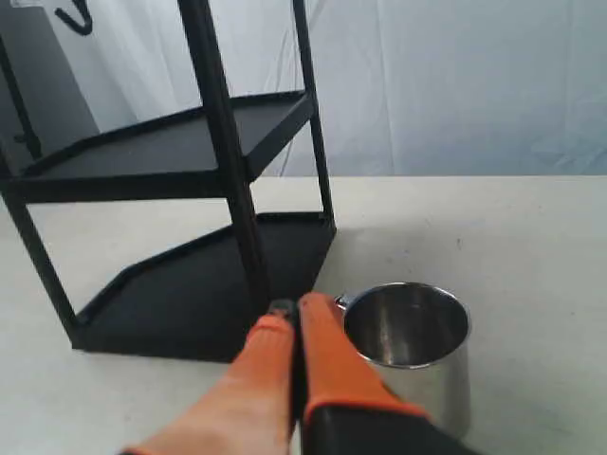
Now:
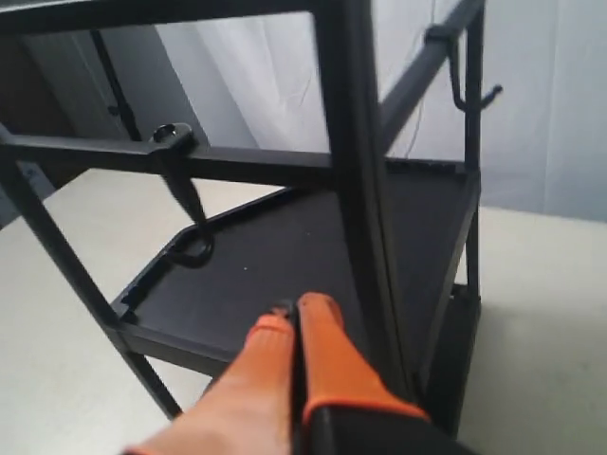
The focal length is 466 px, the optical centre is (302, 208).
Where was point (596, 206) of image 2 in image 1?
[430, 171]
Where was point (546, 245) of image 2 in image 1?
[390, 191]
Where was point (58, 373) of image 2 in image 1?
out of view
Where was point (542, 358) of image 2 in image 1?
[379, 251]
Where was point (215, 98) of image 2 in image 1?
[116, 110]
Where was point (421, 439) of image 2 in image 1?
on the gripper
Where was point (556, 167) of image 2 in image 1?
[398, 141]
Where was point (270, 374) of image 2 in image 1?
on the gripper
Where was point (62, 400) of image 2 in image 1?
out of view
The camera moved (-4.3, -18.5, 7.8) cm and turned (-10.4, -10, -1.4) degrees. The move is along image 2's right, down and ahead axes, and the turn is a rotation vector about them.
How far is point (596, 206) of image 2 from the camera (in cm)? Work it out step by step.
In image 1: (430, 171)
Lens distortion: small
Corrected for the turn = (430, 171) rotated by (10.4, 10, 1.4) degrees = (531, 82)
Parallax in y = 82 - 206 = -124 px
Pixels from centre = 82 - 208 = -126 px
Depth = (focal length * move down - pixels from centre * move ahead) / parallax = (466 * (-18.5) - (-126) * 7.8) / (-124) = (-8621 - (-982.8)) / (-124) = -7638.2 / (-124) = 61.6 cm
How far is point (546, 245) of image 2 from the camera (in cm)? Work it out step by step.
In image 1: (390, 191)
Lens distortion: small
Corrected for the turn = (390, 191) rotated by (10.4, 10, 1.4) degrees = (483, 105)
Parallax in y = 105 - 245 = -140 px
Pixels from centre = 105 - 208 = -103 px
Depth = (focal length * move down - pixels from centre * move ahead) / parallax = (466 * (-18.5) - (-103) * 7.8) / (-140) = (-8621 - (-803.4)) / (-140) = -7817.6 / (-140) = 55.8 cm
